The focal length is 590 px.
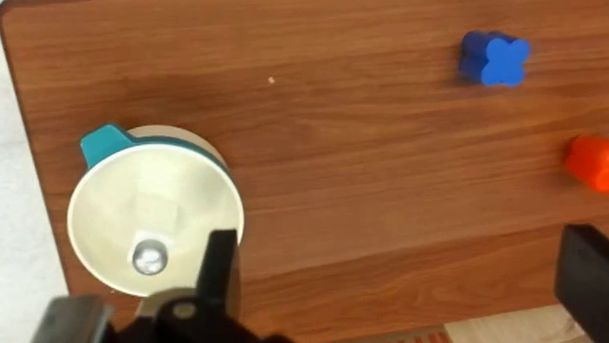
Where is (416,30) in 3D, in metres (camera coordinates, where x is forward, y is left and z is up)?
(0.475, -0.089, 0.113)

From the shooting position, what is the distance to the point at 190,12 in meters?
0.43

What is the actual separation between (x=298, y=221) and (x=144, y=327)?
408 millimetres

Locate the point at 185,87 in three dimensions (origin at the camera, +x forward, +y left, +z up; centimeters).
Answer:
(45.4, 9.1, 6.4)

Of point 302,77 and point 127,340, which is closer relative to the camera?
point 127,340

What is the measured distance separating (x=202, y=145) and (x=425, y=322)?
11.81 inches

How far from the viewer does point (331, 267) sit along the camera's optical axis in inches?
21.53

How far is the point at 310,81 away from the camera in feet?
1.55

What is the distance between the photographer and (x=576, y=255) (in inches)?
5.99

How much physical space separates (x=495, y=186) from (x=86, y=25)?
1.228ft

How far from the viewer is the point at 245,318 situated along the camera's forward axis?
0.55 meters

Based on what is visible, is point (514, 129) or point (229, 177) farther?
point (514, 129)

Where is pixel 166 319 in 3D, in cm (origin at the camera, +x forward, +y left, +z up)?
(11.0, 2.6, -2.8)

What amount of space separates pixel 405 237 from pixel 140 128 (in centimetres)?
26.0

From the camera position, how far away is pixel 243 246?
0.52m

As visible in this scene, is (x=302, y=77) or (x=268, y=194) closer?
(x=302, y=77)

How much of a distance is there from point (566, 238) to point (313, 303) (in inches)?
16.44

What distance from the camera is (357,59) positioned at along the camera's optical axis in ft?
1.56

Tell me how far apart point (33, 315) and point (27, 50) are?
42.22 inches

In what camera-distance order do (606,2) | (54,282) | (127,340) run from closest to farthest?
(127,340)
(606,2)
(54,282)

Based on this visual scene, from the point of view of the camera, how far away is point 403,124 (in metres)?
0.50

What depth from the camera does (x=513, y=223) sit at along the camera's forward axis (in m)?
0.57

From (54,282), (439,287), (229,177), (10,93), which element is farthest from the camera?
(54,282)
